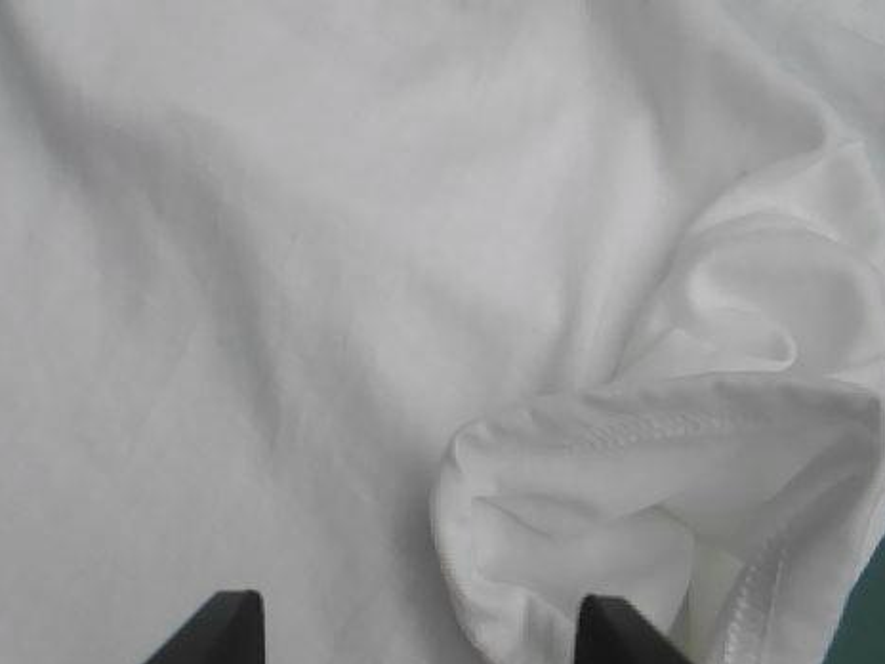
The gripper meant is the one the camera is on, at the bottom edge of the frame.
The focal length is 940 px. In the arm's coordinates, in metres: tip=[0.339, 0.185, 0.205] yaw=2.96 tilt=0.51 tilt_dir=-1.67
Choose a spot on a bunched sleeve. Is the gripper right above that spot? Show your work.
Bunched sleeve: at (658, 497)
Where the gripper would land: (431, 608)
Offset right in the picture ≈ 0.054 m
Offset up in the picture ≈ 0.028 m
Picture right, in the arm's axes = (cos(yaw), sin(yaw)) = (cos(2.96), sin(2.96)) = (-0.984, 0.181)
Picture up, in the arm's axes = (-sin(yaw), cos(yaw)) = (-0.181, -0.984)
Move = offset right * picture right + offset up * picture up = 0.054 * (-0.984, 0.181) + 0.028 * (-0.181, -0.984) = (-0.058, -0.018) m
Target = tip + move = (0.339, 0.185) + (-0.058, -0.018) = (0.281, 0.167) m
Length of the move = sqrt((-0.058)^2 + (-0.018)^2) = 0.061 m
Lined up (within 0.02 m)? 0.061 >= 0.02, so no
